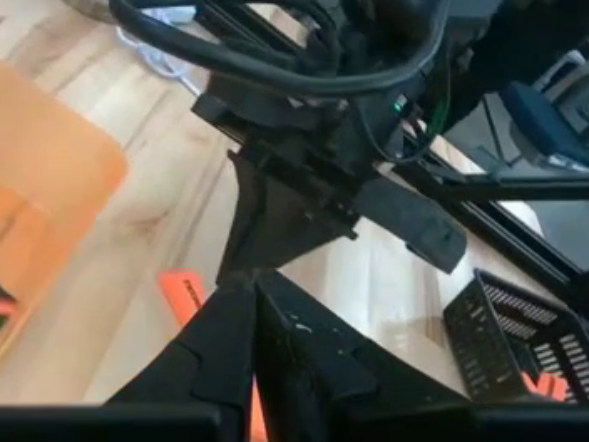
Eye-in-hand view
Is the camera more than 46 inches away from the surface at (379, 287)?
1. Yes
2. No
2.

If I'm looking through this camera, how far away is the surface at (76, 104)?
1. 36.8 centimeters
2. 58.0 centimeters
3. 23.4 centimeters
1.

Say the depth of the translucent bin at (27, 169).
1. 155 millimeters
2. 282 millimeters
2.

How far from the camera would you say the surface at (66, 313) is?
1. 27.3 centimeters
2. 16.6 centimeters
1.

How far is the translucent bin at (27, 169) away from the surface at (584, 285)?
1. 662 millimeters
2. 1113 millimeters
1.

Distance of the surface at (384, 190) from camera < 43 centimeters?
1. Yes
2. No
1.

